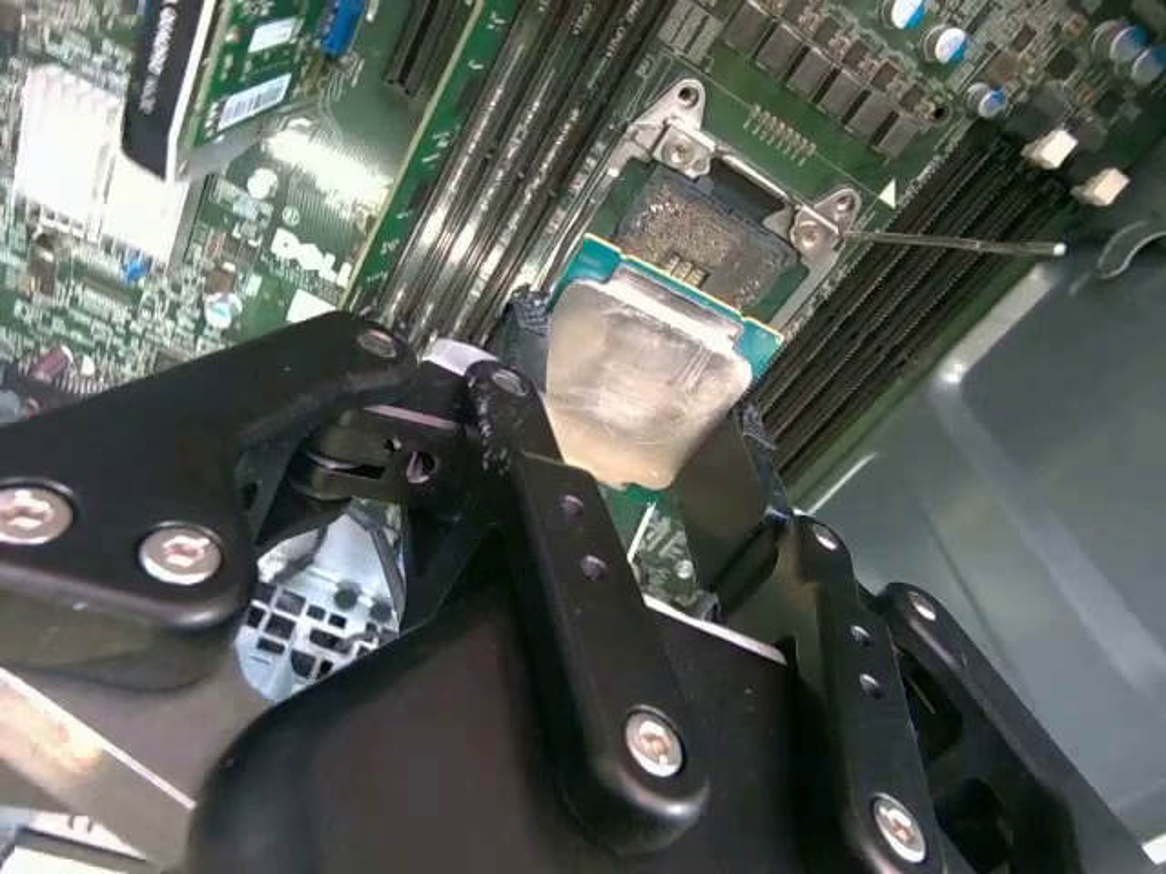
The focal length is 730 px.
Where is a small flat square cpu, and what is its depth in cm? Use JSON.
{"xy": [638, 374], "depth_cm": 14.0}
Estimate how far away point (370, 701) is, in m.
0.060
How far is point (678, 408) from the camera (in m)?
0.144
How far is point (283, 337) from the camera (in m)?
0.095
